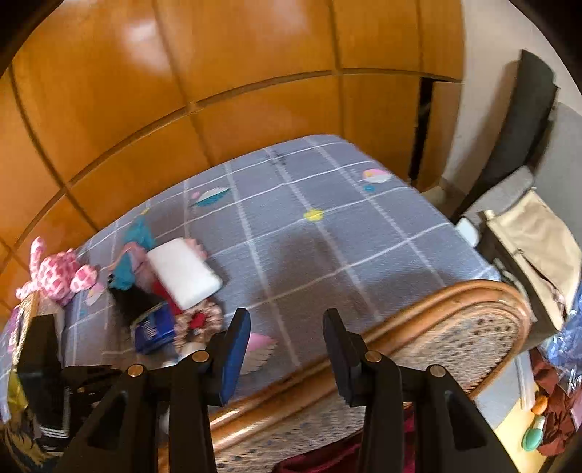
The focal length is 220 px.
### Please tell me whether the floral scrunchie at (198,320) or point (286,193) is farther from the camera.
point (286,193)

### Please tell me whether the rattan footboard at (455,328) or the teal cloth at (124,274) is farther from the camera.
the teal cloth

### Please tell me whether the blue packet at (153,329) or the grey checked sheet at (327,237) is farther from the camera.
the grey checked sheet

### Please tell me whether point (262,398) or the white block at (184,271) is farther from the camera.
the white block at (184,271)

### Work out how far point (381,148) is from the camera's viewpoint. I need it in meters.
About 0.649 m from the camera.

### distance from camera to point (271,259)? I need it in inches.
I'd say 12.4 in.

